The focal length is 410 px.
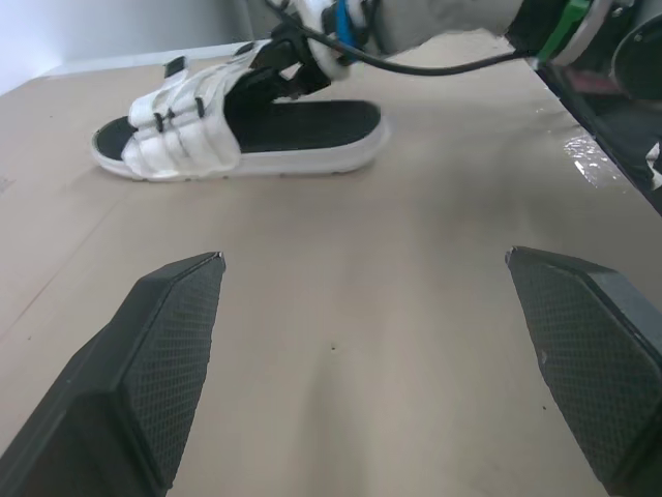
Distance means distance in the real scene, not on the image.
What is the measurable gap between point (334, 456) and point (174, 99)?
0.874ft

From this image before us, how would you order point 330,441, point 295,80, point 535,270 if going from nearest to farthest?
1. point 535,270
2. point 330,441
3. point 295,80

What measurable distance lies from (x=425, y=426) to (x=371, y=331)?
0.054m

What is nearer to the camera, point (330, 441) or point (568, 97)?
point (330, 441)

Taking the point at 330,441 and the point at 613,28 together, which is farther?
the point at 613,28

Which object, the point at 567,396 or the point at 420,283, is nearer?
the point at 567,396

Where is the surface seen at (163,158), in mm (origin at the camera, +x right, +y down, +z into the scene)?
(-134, -69, 318)

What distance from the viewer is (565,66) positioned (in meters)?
0.284

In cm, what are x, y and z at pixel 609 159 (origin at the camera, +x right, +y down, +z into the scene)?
(20.2, -6.5, 30.3)

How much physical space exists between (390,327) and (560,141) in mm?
231

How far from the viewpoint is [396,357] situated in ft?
0.657

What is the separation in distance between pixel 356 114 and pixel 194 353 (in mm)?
292

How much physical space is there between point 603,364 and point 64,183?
43.1 cm

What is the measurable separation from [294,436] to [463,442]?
0.071m

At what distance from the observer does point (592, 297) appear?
0.226ft

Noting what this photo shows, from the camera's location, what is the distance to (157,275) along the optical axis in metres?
0.076

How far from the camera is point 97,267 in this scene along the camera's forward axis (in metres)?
0.275

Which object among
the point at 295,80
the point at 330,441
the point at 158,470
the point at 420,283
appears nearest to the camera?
the point at 158,470

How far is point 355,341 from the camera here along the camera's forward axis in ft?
0.685

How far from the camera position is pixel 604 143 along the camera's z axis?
31.9 cm

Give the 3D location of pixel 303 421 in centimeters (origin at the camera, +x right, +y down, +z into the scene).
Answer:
(-1.5, 7.7, 18.1)

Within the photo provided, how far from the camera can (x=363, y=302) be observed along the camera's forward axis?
0.739 ft

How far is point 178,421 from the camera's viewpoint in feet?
0.235
